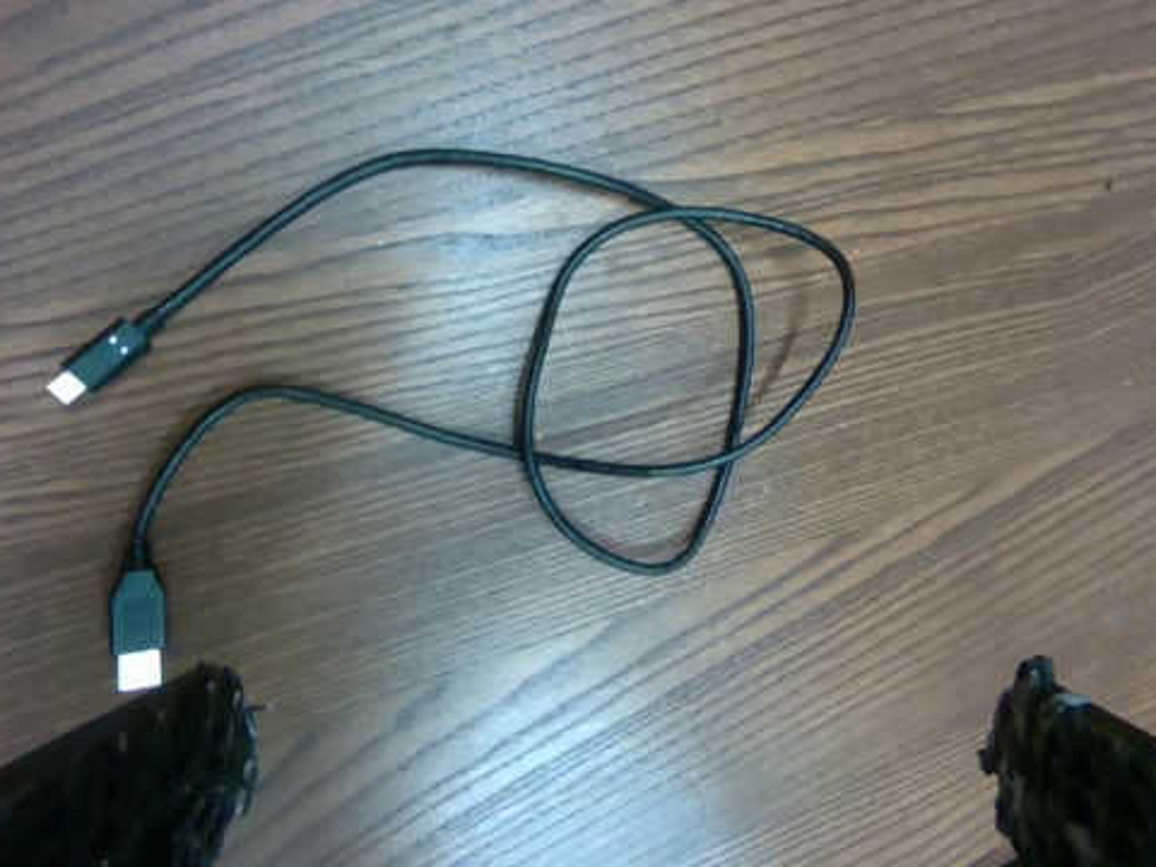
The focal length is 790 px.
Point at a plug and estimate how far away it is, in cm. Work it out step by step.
Pixel: (102, 360)
Edge pixels: (55, 394), (140, 331)
Span in the image = √((140 - 55)² + (394 - 331)²) = 106 px
True span ≈ 3.2 cm
Depth = focal length × true span / span in the image = 790 × 3.2 / 106 = 23.8 cm
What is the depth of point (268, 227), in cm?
25.3
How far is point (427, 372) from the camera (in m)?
0.277
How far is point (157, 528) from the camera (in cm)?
25.9
